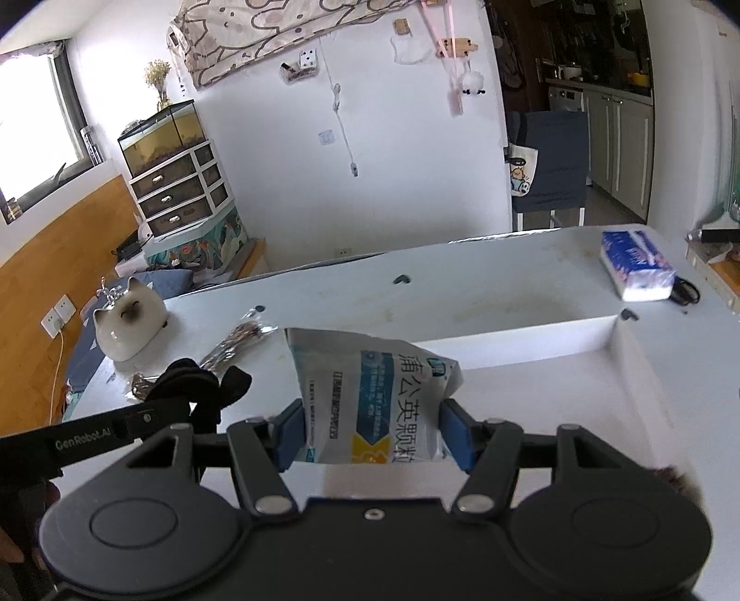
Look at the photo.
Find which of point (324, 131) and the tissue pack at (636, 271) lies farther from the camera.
point (324, 131)

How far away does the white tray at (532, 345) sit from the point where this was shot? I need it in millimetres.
358

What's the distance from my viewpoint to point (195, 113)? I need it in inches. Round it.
42

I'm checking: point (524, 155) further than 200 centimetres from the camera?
No.

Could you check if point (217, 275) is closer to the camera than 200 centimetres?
Yes.

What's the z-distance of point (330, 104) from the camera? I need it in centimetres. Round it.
110

